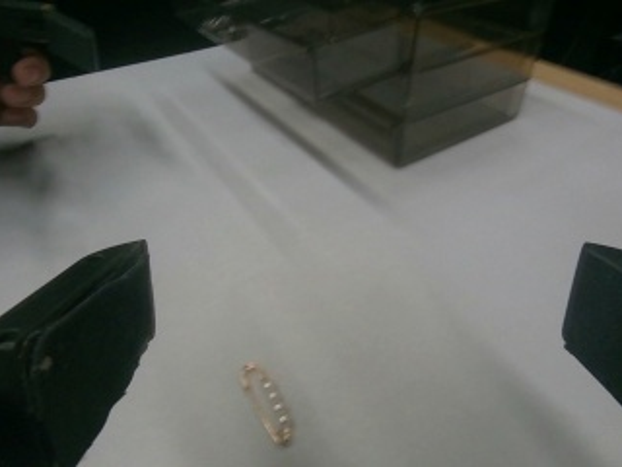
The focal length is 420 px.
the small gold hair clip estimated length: 1.6 inches
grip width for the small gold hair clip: 0.5 inches
